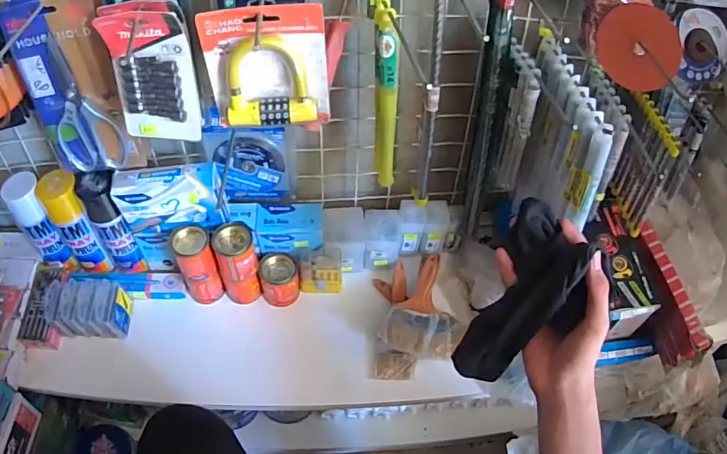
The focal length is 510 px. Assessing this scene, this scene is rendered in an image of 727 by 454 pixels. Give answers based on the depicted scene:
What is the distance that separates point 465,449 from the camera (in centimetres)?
97.5

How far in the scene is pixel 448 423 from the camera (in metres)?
0.946

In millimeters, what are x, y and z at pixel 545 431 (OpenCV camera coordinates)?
(182, 195, 436)

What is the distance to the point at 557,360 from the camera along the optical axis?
1.430ft

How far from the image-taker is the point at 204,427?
50.9cm

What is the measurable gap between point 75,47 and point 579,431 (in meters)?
0.657

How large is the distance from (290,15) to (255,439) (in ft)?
2.679

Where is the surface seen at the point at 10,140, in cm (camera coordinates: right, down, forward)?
(-54.5, -13.0, 64.2)

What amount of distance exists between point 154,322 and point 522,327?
0.528 m

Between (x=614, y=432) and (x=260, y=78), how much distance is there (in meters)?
0.788

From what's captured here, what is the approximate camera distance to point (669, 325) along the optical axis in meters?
0.627

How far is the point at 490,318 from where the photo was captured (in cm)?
50.4

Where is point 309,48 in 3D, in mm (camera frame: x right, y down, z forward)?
(-44, -157, 426)

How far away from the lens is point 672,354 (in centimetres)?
60.6

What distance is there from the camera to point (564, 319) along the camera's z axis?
433 mm

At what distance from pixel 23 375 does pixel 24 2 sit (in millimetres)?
546

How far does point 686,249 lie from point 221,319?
706 mm

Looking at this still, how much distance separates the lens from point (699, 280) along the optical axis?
621 millimetres
